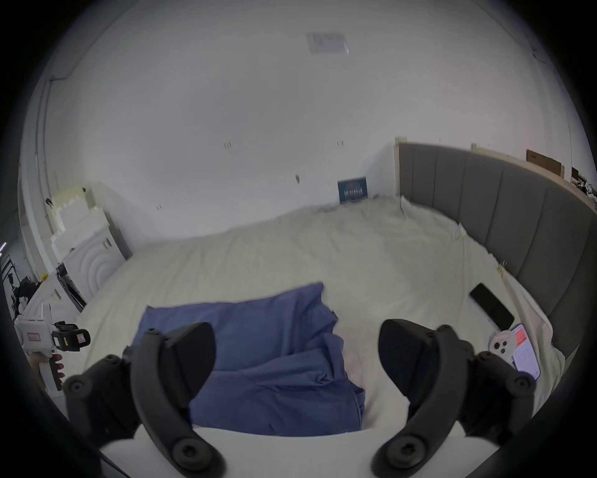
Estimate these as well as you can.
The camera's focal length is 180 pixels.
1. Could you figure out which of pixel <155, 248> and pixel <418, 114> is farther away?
pixel <155, 248>
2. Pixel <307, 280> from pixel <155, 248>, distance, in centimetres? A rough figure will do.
119 centimetres
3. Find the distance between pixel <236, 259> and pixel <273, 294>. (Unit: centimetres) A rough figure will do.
28 centimetres
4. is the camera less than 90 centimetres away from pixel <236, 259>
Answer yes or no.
yes
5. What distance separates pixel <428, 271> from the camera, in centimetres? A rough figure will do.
39 centimetres
